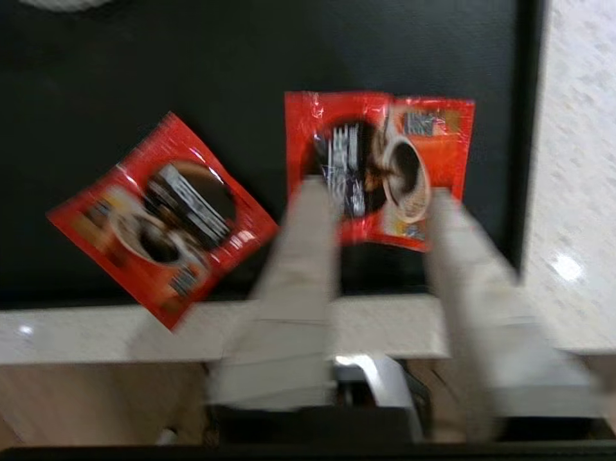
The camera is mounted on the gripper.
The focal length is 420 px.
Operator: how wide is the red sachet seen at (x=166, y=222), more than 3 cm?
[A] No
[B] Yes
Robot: B
